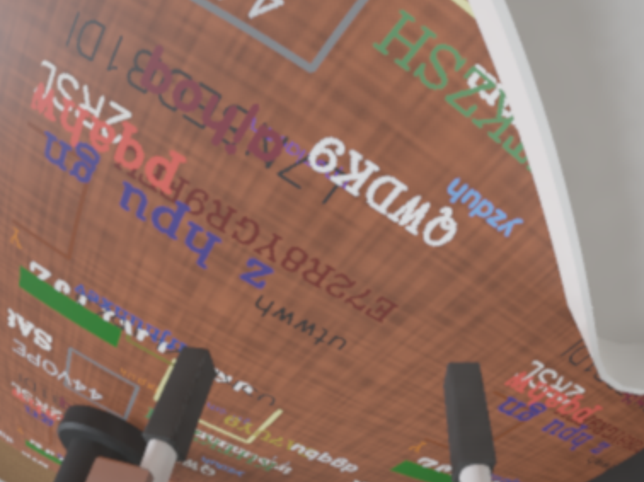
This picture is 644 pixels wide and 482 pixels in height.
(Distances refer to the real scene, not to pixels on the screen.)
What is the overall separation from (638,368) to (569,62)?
151mm

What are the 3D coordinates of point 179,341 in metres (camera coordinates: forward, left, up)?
(0.219, 0.076, -0.052)

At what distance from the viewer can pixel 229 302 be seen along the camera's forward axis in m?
0.20

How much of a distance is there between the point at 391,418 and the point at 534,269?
0.12 m

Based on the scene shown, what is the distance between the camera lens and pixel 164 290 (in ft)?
0.66

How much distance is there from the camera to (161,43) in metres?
0.14

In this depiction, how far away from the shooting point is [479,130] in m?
0.14

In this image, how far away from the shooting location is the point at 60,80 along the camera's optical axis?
0.15m

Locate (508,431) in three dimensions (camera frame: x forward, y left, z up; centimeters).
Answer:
(23.3, -11.3, -11.9)

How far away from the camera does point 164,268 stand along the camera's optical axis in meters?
0.19

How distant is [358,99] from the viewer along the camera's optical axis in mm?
142

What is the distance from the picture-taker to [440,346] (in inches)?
7.80

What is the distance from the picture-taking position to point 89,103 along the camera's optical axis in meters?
0.15

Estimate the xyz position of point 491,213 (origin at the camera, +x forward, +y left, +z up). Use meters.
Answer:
(0.157, -0.065, 0.011)
